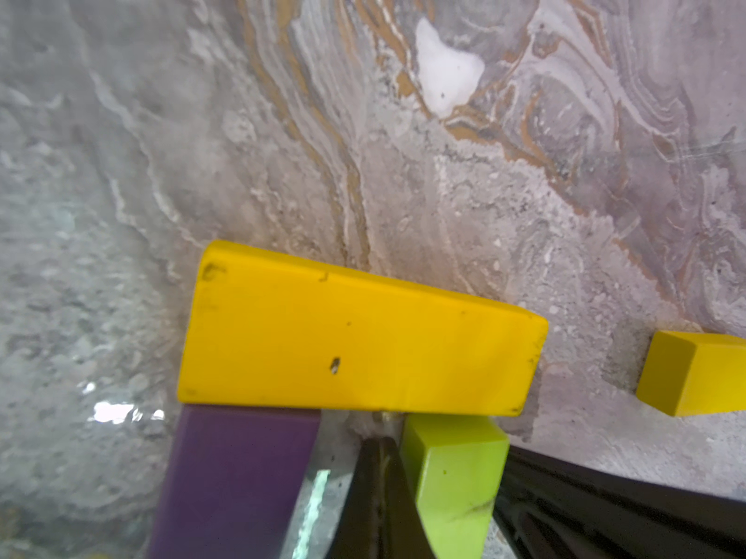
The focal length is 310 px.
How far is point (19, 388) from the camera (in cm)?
6.4
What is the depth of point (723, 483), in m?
0.189
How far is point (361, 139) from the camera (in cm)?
7.8
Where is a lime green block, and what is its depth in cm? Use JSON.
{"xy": [452, 447], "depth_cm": 8.8}
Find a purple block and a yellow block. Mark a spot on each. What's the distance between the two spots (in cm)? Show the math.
Purple block: at (241, 451), depth: about 6.7 cm
Yellow block: at (306, 334), depth: about 6.7 cm
Offset across the image: about 2.7 cm
Depth offset = 6.7 - 6.7 = 0.0 cm
Straight-line distance = sqrt(offset across the image^2 + depth offset^2) = sqrt(2.7^2 + 0.0^2) = 2.7 cm
